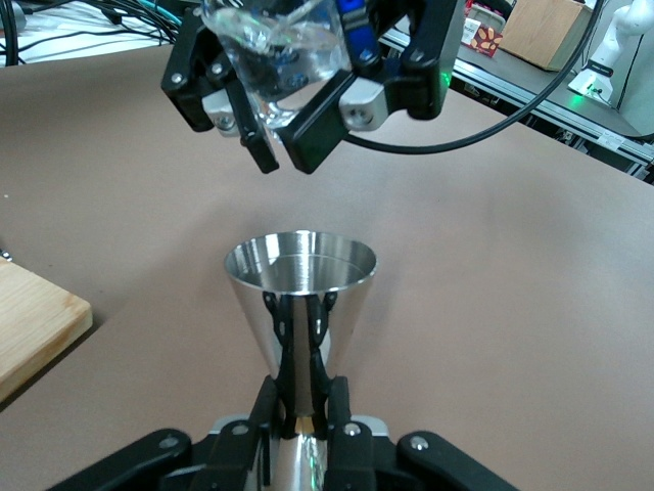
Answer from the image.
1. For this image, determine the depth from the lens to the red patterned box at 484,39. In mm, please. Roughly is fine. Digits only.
1968
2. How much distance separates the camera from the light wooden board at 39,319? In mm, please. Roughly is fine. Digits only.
203
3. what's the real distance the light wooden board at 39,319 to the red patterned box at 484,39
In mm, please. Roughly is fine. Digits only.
2271
